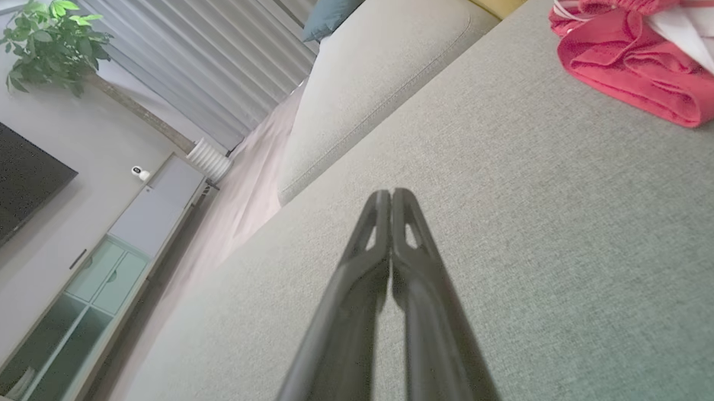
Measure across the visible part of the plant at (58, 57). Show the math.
Actual size: about 67.8 cm
Edge pixels: (47, 2), (65, 89)
Size in the image = sqrt((65 - 47)^2 + (89 - 2)^2) = 89 px
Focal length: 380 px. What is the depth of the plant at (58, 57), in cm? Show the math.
Distance = focal length * actual size / size in the image = 380 * 67.8 / 89 = 289.5 cm
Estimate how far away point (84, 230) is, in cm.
248.4
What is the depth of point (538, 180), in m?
0.227
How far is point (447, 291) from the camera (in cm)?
7.1
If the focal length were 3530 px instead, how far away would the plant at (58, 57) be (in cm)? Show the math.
Distance = focal length * actual size / size in the image = 3530 * 67.8 / 89 = 2689.1 cm
